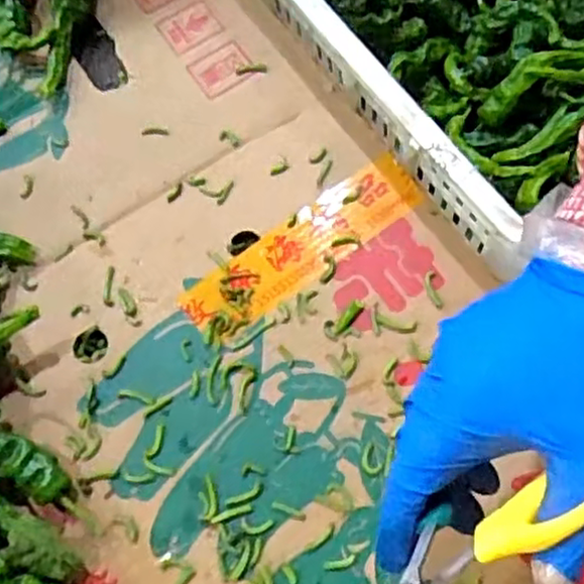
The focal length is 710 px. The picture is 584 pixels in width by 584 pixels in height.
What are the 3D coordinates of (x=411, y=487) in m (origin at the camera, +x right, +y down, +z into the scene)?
(0.050, 0.080, 0.295)

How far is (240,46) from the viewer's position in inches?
22.35

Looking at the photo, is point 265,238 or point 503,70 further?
point 503,70

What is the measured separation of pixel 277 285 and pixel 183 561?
0.616ft

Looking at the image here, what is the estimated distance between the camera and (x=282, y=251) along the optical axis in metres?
0.520

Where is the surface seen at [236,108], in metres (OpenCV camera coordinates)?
(-0.044, -0.147, 0.557)

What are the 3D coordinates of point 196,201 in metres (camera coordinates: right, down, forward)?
(-0.072, -0.070, 0.540)

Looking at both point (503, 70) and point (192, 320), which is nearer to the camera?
point (192, 320)

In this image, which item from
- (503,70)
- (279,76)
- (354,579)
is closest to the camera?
(354,579)

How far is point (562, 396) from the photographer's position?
265 mm

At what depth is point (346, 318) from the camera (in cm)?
50.1

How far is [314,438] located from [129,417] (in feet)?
0.409

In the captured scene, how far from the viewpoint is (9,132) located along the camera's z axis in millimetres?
563

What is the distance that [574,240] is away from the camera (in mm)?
268

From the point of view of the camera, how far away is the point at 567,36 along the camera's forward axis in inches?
26.26

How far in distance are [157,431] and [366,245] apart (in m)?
0.194

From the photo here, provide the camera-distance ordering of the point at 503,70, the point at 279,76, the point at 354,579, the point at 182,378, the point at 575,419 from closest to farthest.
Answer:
the point at 575,419
the point at 354,579
the point at 182,378
the point at 279,76
the point at 503,70

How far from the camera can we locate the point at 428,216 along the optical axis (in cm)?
52.0

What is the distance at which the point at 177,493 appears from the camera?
1.566ft

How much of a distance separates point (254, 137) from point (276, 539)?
291 millimetres

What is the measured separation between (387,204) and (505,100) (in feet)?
0.650

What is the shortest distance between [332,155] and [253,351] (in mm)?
162

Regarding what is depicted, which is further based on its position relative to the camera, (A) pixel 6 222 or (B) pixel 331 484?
(A) pixel 6 222
